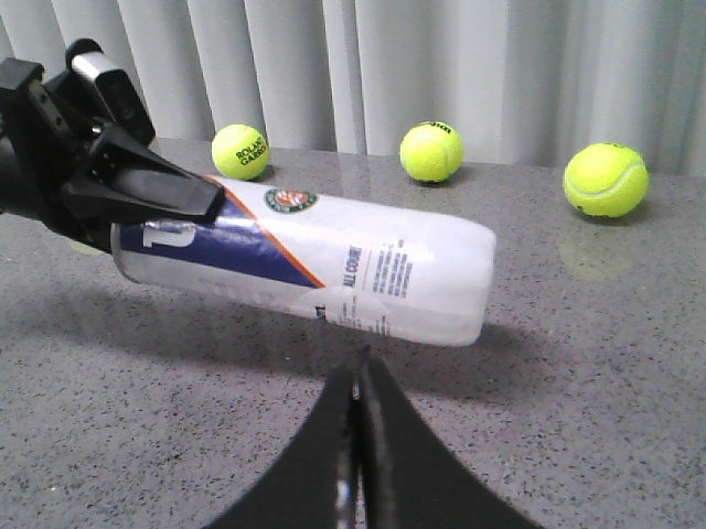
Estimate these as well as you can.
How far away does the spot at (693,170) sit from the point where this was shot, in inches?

22.7

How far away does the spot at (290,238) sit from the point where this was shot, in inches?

11.2

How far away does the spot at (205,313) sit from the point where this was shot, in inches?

16.6

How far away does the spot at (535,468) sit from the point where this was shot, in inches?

10.8

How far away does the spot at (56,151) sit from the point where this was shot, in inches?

11.5

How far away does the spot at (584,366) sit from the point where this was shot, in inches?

13.2

